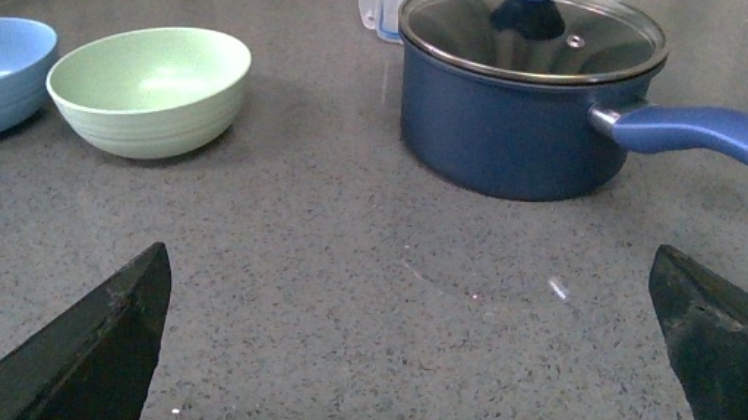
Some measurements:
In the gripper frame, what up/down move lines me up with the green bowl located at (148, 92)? Down: 136 mm
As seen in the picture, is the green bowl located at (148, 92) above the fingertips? Yes
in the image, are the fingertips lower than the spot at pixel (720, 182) Yes
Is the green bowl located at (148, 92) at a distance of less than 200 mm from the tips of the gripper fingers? No
